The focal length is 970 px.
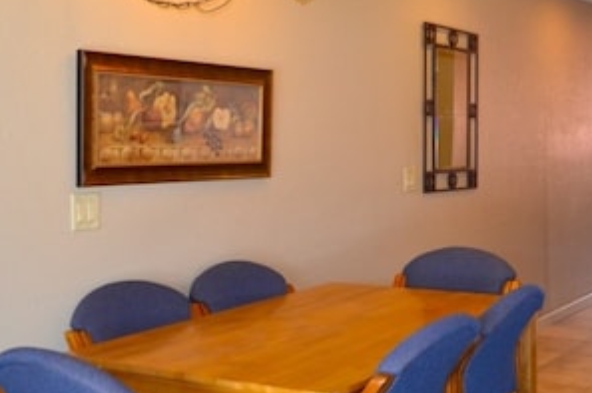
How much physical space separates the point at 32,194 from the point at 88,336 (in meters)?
0.46

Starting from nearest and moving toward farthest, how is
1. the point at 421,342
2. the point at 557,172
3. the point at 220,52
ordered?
the point at 421,342, the point at 220,52, the point at 557,172

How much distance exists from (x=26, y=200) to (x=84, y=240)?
0.87 ft

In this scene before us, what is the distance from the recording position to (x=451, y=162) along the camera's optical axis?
535cm

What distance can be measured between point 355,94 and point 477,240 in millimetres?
1560

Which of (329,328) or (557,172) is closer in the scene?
(329,328)

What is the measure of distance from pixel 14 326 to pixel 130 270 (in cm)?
50

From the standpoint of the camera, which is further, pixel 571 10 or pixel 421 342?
pixel 571 10

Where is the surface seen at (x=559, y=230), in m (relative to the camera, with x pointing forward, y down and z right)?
(6.81, 0.24, 1.86)

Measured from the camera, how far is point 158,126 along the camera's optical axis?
11.0 ft

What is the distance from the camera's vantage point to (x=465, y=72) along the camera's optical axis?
5495mm

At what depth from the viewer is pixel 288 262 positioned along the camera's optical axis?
4088mm

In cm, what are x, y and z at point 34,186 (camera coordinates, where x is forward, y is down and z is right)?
(298, -3, -78)

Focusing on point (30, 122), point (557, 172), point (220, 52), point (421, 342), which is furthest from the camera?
point (557, 172)

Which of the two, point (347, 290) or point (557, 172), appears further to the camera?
point (557, 172)

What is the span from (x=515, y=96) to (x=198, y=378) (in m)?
4.18

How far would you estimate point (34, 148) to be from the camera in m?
2.97

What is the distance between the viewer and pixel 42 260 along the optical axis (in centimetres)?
302

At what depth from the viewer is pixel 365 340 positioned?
2.84 metres

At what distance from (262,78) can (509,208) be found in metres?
2.71

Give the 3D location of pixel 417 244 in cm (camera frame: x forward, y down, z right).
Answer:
(505, 25, 63)

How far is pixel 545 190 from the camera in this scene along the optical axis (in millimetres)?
6583

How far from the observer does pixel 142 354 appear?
2.68 metres
